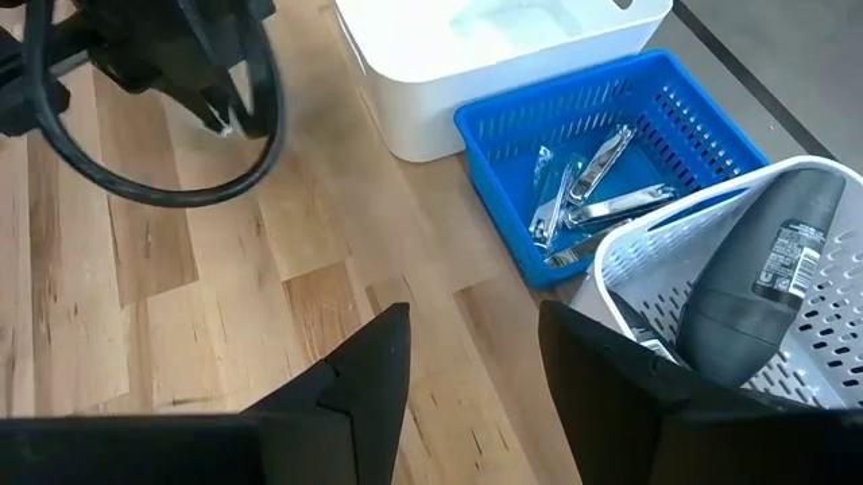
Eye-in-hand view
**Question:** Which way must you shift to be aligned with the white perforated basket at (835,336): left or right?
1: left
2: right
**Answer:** 2

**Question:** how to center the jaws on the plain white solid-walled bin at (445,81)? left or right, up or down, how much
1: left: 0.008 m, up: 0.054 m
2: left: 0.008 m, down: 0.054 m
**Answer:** 1

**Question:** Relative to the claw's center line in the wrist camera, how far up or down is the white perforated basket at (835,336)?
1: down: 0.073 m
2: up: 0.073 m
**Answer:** 1

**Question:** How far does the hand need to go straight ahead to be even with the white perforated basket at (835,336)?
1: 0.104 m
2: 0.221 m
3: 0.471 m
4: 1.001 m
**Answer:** 1

